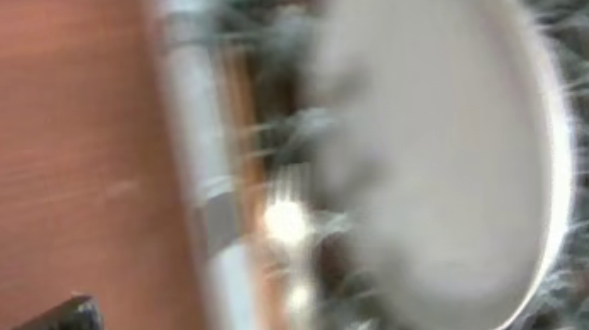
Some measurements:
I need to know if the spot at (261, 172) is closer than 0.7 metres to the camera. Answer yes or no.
Yes.

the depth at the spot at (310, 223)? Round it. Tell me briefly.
Roughly 0.35 metres.

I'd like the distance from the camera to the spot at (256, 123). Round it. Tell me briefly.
Approximately 0.36 metres.

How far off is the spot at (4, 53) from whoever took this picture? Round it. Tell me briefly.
The camera is 0.36 metres from the spot at (4, 53).

